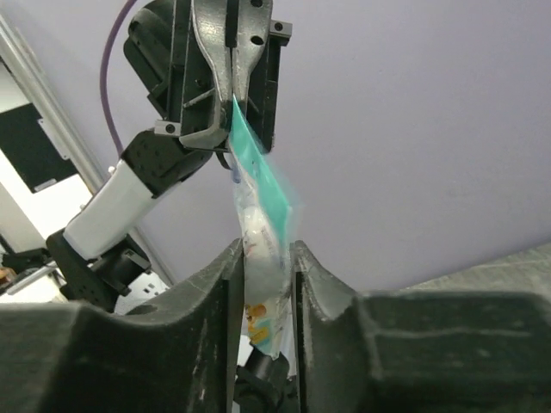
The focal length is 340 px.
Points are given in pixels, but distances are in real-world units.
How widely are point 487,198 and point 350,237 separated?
0.267 metres

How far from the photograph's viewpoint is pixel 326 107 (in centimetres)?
61.8

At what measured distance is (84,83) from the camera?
0.673 meters

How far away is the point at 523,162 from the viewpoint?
606 mm

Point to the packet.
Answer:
(263, 224)

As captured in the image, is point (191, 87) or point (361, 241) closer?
point (191, 87)

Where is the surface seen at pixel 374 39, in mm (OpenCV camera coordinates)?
(158, -280, 571)

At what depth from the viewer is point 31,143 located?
5.085 ft

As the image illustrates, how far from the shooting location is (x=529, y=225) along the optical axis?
642mm

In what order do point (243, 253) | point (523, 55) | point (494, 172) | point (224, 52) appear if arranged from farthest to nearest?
point (494, 172) → point (523, 55) → point (224, 52) → point (243, 253)

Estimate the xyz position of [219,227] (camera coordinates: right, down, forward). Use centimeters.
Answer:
(-13.4, 5.0, 72.3)

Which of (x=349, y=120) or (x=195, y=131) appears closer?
(x=195, y=131)

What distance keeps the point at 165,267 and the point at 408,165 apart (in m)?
0.567

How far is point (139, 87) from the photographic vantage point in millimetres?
659

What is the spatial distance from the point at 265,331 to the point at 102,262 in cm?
38.2

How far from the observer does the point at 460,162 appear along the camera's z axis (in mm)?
620

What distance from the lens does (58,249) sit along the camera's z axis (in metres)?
0.441

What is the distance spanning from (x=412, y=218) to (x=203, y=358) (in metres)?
0.655
